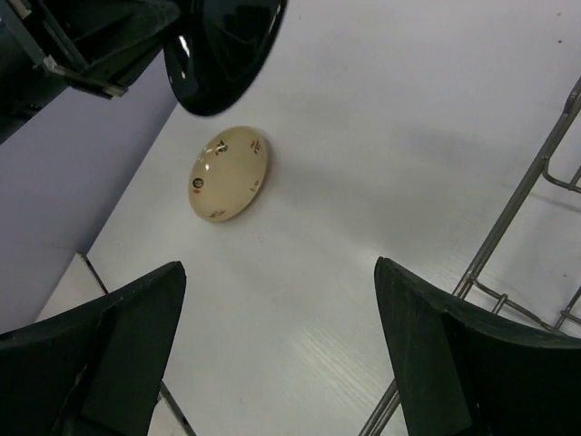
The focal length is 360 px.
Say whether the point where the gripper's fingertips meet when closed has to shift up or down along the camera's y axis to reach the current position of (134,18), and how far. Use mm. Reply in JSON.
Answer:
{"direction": "up", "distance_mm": 168}

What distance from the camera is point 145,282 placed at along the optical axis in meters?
0.113

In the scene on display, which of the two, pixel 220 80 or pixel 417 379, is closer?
pixel 417 379

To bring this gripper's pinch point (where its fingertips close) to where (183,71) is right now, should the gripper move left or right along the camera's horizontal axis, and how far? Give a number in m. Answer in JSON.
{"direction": "left", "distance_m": 0.073}

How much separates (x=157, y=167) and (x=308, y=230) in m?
0.364

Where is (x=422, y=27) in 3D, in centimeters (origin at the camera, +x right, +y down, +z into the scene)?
(15.9, -23.5, 43.3)

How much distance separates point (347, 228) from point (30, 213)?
57.3 cm

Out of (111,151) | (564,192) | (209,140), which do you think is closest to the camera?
(564,192)

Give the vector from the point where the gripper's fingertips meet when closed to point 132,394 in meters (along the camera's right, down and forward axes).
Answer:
(-0.040, 0.030, -0.049)

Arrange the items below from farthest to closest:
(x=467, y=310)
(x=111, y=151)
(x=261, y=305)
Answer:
(x=111, y=151)
(x=261, y=305)
(x=467, y=310)

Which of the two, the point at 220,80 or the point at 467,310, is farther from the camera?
the point at 220,80

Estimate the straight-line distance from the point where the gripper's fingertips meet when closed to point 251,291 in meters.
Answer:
0.316

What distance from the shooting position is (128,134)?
680 mm

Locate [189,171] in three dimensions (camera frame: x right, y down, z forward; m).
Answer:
(-0.172, -0.082, 0.599)

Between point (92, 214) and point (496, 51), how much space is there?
713 millimetres

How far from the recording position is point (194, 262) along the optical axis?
52.5 centimetres

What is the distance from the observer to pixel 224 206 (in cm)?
51.7

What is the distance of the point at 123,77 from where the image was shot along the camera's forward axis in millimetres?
283

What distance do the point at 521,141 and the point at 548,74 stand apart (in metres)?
0.071

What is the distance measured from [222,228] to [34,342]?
1.478 feet

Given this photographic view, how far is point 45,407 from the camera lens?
0.066 m

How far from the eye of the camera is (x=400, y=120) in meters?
0.412

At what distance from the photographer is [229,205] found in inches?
20.19

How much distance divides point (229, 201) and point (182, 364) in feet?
0.760

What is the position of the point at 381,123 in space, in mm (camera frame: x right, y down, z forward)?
(106, -114, 424)

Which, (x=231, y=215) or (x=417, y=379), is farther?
(x=231, y=215)

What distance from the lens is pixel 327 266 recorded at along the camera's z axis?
1.332 ft
